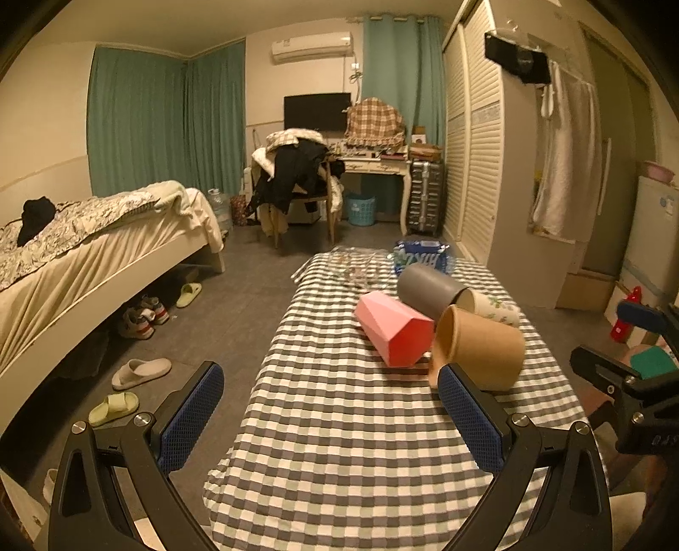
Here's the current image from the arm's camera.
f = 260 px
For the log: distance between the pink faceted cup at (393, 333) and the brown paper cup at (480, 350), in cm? Somewhere around 9.2 centimetres.
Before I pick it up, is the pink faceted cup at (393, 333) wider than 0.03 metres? Yes
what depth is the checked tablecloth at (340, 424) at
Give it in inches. Roughly 8.8 inches from the viewpoint.
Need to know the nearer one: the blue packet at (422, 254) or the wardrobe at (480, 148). The blue packet is closest.
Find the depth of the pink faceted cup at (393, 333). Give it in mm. 262 millimetres.
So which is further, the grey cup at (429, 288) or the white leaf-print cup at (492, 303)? The grey cup is deeper.
